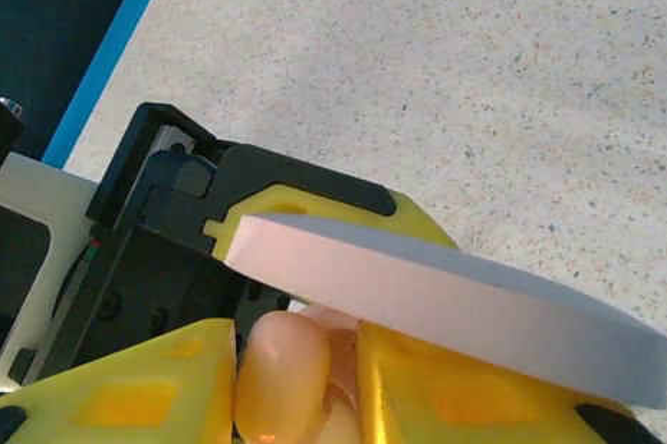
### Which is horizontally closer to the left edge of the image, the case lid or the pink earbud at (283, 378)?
the pink earbud

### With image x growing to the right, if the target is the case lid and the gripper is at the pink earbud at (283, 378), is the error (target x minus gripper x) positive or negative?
positive

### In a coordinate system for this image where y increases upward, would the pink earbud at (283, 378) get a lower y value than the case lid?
yes

